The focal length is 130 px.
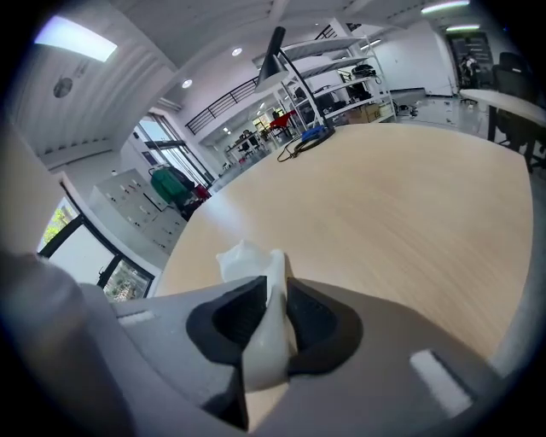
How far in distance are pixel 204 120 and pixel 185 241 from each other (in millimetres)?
7646

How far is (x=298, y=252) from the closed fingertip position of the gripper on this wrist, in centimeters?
7.8

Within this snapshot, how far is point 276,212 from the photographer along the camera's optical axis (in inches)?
10.74

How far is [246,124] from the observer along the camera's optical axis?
5823 millimetres

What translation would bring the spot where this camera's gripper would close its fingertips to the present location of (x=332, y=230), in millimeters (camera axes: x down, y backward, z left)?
(-28, -61, -84)

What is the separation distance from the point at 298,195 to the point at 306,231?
10.4 cm

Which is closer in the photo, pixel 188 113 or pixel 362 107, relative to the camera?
pixel 362 107

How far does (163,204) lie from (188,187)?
1.240 m

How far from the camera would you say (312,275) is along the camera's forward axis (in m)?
0.140

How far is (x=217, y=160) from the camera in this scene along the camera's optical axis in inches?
239.22

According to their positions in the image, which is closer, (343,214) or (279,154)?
(343,214)

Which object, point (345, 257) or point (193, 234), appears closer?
point (345, 257)

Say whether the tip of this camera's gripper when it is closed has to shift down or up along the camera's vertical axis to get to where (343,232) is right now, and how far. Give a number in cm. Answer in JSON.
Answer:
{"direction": "up", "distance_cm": 2.7}

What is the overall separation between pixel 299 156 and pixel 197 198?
327.4cm

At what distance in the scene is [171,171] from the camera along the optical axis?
2.313 meters

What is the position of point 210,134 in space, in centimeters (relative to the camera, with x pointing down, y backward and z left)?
(-402.2, -561.8, 335.0)

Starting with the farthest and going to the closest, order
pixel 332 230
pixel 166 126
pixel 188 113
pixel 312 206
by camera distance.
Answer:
pixel 188 113, pixel 166 126, pixel 312 206, pixel 332 230

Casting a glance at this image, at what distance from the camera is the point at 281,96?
5.433 m

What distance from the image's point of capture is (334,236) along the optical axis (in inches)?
6.26

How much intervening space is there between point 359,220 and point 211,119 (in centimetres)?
793.4

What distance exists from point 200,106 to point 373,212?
8.267 metres

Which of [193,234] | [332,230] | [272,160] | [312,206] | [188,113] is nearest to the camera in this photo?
[332,230]

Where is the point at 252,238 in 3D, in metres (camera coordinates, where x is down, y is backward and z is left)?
(0.052, -0.255, 0.046)

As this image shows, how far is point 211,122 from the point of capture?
5.500 m

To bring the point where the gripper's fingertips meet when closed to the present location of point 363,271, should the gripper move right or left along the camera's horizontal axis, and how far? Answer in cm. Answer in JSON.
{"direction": "right", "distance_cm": 9.7}

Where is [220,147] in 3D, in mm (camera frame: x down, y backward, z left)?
(-3453, -6070, 2898)

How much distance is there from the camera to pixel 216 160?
19.767 feet
